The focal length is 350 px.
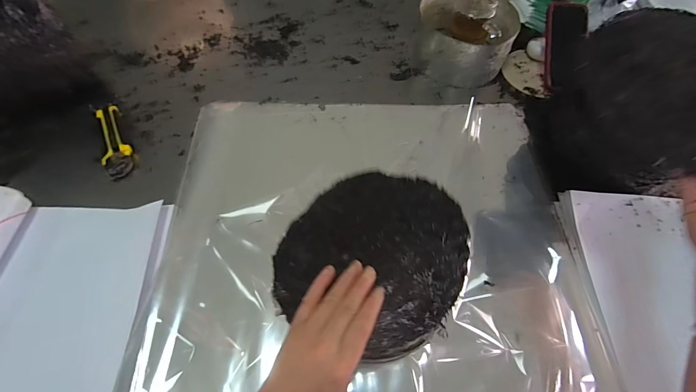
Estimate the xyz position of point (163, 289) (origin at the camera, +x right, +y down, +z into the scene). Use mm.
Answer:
(-223, 114, 444)

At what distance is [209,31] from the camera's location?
72.7 cm

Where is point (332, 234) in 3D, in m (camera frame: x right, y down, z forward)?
(-0.016, 0.040, 0.364)

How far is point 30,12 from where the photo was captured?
19.19 inches

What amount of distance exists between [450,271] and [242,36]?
647 mm

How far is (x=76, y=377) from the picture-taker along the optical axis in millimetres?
463

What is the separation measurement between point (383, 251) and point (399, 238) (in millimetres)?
21

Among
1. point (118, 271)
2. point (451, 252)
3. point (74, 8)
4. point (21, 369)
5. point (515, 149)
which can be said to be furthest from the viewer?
point (74, 8)

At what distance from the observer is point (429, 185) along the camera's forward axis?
1.247ft

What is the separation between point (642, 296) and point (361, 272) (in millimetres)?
418

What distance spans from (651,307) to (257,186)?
1.876 feet

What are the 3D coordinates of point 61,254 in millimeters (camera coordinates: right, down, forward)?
(-369, 76, 479)

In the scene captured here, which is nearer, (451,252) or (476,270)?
(451,252)

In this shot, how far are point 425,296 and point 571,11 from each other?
687mm

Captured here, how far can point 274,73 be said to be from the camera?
0.667 m

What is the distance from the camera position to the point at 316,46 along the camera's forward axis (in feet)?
2.328

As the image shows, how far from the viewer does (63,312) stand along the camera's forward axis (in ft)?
1.529

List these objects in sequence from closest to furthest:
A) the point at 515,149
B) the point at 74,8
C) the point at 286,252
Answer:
the point at 286,252 → the point at 515,149 → the point at 74,8

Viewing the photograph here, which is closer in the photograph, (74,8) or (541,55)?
(541,55)

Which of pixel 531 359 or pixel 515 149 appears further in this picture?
pixel 515 149

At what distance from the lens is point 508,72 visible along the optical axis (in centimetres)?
67.4

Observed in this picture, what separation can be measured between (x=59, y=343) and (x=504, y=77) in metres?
0.818

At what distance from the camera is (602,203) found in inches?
19.31
